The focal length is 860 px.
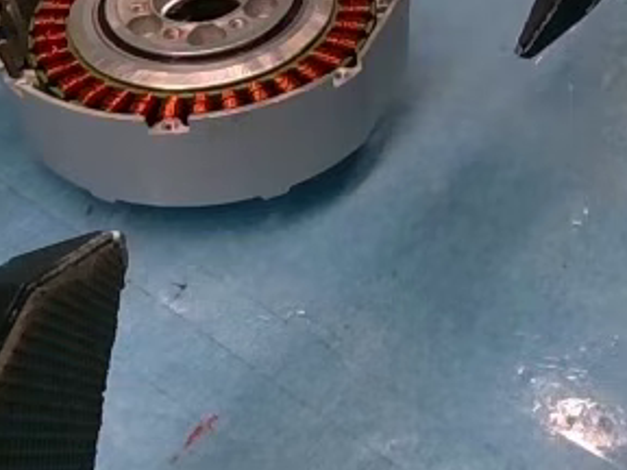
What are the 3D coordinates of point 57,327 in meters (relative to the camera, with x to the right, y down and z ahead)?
(-0.025, 0.009, 0.085)

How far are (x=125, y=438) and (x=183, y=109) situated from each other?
6.7 cm

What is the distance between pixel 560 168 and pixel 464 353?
0.062 meters

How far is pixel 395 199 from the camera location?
0.687 feet

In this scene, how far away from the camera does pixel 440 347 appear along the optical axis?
18.4 centimetres

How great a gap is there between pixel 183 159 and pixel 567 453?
0.312ft

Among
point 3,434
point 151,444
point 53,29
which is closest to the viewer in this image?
point 3,434

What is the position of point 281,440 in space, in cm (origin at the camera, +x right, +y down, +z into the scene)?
(-0.6, 4.0, 17.1)

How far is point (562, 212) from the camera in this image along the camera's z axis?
207 millimetres

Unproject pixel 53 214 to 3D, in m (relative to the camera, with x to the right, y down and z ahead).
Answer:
(-0.062, -0.005, 0.207)

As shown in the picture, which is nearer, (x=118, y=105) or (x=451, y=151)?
(x=118, y=105)

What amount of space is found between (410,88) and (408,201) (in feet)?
0.136

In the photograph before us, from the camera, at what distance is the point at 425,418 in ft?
0.570

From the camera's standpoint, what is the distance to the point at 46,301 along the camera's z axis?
0.083 m

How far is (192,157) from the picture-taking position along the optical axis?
17.8cm

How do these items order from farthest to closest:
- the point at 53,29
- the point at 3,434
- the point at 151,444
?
the point at 53,29, the point at 151,444, the point at 3,434

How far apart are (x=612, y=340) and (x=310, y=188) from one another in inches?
3.04

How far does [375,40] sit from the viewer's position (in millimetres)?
186

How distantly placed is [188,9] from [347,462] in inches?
4.43

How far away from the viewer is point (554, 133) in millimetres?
224

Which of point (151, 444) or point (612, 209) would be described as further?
point (612, 209)

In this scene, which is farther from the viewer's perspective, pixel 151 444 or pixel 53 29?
pixel 53 29

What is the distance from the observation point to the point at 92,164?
0.601 feet
